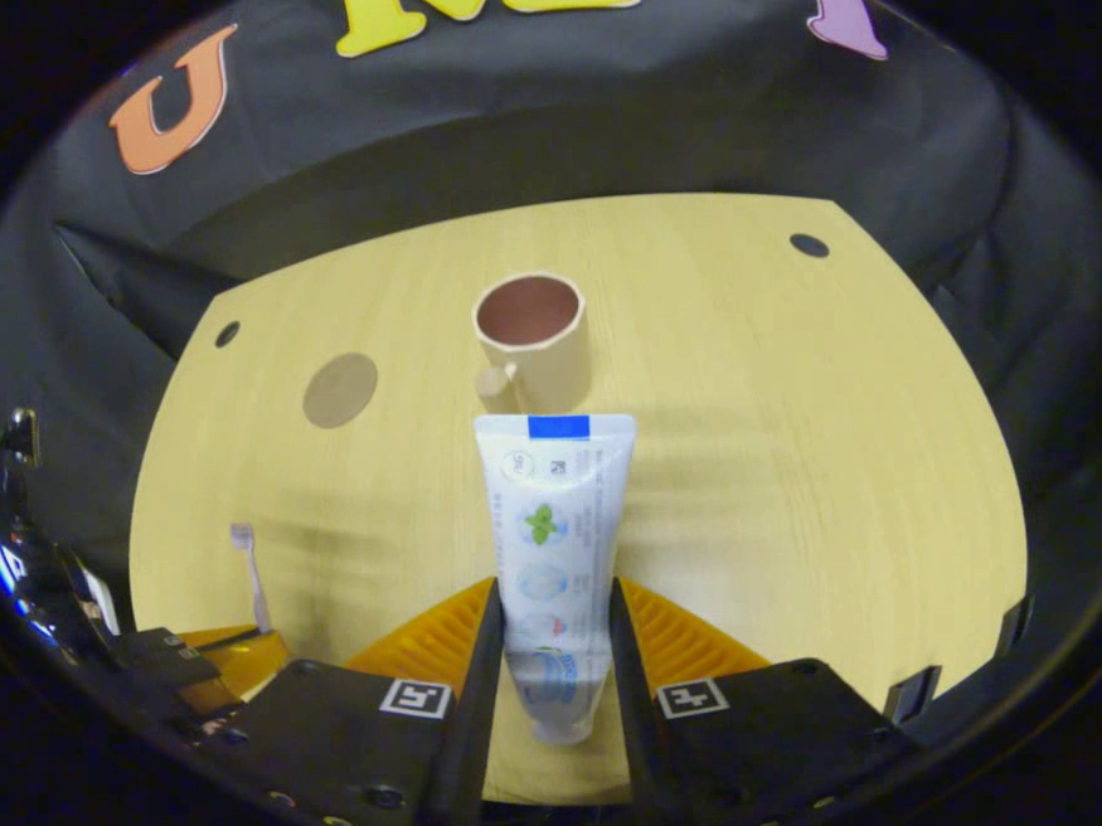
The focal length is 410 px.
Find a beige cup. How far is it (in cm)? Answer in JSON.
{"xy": [532, 380], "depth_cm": 27.1}
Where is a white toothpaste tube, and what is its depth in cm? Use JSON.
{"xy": [554, 460], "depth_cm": 11.4}
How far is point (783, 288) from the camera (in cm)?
38.9
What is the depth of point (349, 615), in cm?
24.7
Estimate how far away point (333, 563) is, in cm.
27.2
